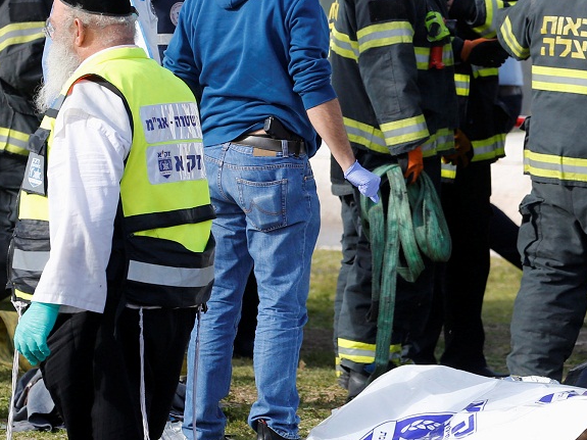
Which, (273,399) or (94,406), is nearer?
(94,406)

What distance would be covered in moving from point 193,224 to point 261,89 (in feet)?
13.2

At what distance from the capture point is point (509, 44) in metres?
14.7

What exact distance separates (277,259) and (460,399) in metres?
0.95

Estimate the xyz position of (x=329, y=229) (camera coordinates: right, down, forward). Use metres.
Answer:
(0.30, 0.08, 29.80)

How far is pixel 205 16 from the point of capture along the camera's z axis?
1319 centimetres

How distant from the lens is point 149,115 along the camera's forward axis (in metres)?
8.66

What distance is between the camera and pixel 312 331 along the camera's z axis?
64.2ft

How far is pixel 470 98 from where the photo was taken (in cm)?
1644

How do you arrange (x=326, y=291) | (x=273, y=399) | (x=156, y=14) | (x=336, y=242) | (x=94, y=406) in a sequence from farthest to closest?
1. (x=336, y=242)
2. (x=326, y=291)
3. (x=156, y=14)
4. (x=273, y=399)
5. (x=94, y=406)

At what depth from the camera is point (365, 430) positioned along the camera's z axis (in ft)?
42.5

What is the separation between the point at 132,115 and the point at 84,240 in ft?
1.16

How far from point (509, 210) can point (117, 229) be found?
2154cm

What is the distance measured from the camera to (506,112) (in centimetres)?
1715

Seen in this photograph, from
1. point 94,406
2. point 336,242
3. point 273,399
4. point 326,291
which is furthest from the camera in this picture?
point 336,242

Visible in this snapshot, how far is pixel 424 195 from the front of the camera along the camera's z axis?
14.6m

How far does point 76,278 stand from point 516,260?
9067mm

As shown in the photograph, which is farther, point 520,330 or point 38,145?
point 520,330

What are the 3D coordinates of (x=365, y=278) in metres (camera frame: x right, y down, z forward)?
(0.30, 0.24, 14.91)

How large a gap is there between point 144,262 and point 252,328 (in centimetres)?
887

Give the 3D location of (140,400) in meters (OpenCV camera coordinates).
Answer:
(-0.37, 0.43, 8.65)

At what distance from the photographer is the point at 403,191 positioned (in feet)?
47.2
